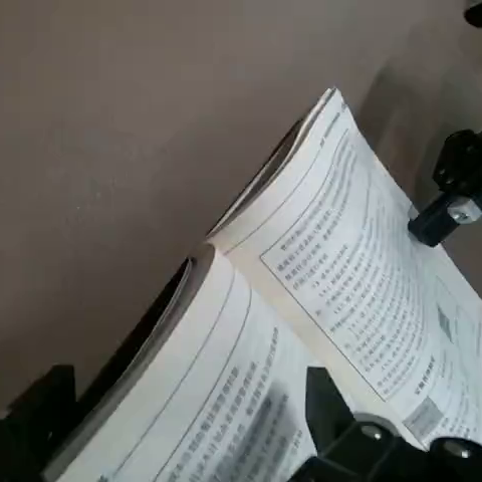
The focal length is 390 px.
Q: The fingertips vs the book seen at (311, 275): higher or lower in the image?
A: Lower.
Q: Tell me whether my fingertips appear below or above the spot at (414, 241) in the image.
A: Below.
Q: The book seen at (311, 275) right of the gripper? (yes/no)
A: Yes.
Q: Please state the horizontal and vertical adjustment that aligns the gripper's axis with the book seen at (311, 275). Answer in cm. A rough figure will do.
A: Right: 6 cm, up: 3 cm.
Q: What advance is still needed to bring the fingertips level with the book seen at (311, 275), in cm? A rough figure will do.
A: Roughly 5 cm.
